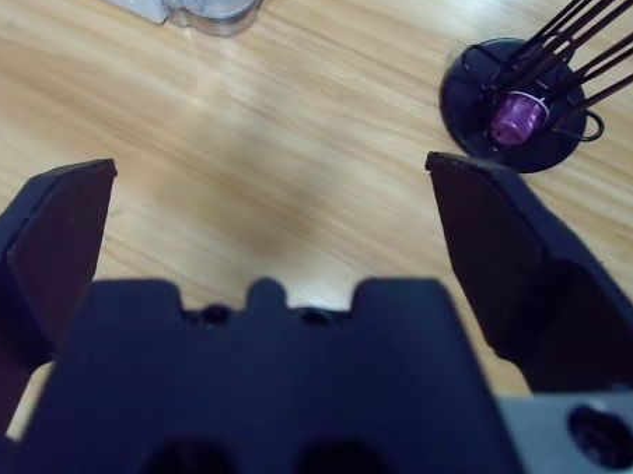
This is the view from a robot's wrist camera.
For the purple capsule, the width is 3.2 cm.
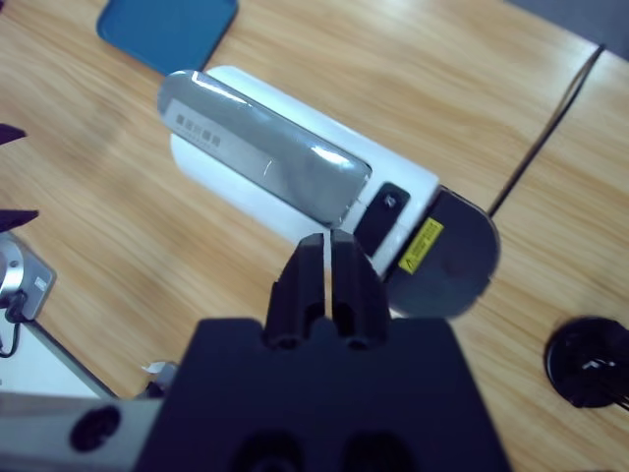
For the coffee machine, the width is 9.1 cm.
